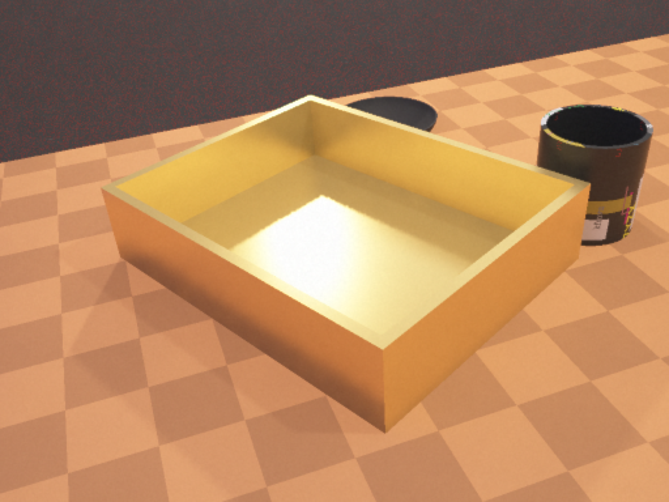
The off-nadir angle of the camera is 56 deg.
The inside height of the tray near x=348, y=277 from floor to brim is 49 millimetres.
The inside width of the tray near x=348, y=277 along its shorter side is 182 millimetres.
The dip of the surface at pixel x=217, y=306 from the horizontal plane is 90 deg.
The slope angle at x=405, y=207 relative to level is 0 deg.
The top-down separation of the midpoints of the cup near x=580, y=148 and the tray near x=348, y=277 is 175 millimetres.
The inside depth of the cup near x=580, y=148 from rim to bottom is 70 millimetres.
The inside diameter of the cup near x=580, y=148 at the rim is 63 millimetres.
